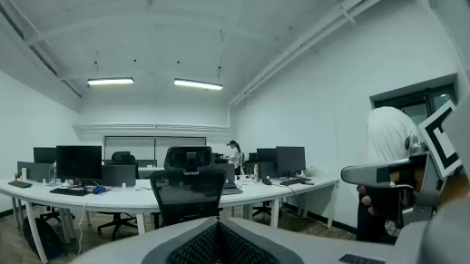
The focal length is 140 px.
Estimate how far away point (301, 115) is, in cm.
231.5
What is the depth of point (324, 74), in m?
1.788
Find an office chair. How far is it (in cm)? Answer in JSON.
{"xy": [189, 193], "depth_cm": 90.0}
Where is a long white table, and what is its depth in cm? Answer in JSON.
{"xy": [99, 200], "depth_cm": 86.4}
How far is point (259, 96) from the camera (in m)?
3.514
